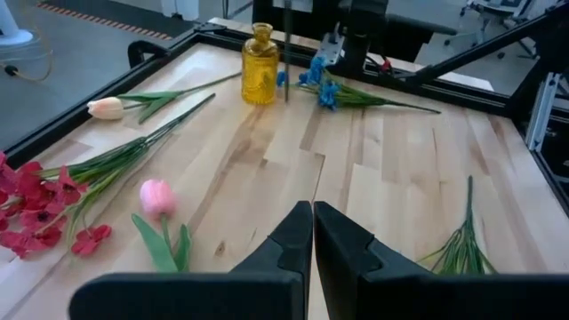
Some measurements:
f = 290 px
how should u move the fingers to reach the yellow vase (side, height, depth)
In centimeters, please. Approximately 5.9 cm to the left, 2.7 cm up and 41.2 cm forward.
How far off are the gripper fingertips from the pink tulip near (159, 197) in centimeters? 25.4 cm away.
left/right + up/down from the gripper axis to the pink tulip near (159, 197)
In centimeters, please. Aligning the claw with the pink tulip near (159, 197) in the end effector's frame takes 15.0 cm to the left and 8.8 cm down.
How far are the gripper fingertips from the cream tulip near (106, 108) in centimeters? roughly 42.5 cm
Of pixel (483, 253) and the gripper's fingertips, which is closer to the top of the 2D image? The gripper's fingertips are nearer the top of the 2D image than pixel (483, 253).
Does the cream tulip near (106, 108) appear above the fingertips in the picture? Yes.
